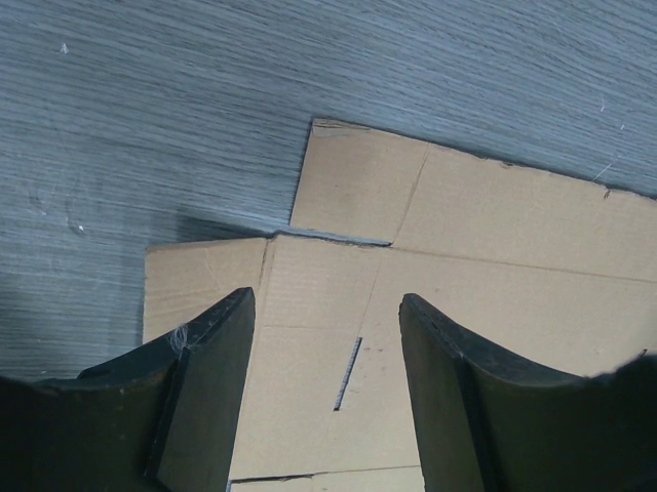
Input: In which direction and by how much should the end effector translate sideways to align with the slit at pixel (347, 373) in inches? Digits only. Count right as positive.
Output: 0.6
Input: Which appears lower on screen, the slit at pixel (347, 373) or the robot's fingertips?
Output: The slit at pixel (347, 373).
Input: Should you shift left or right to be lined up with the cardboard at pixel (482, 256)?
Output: right
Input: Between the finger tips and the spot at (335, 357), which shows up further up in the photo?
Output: The finger tips.
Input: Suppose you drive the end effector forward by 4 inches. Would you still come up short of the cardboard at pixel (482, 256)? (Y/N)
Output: N.
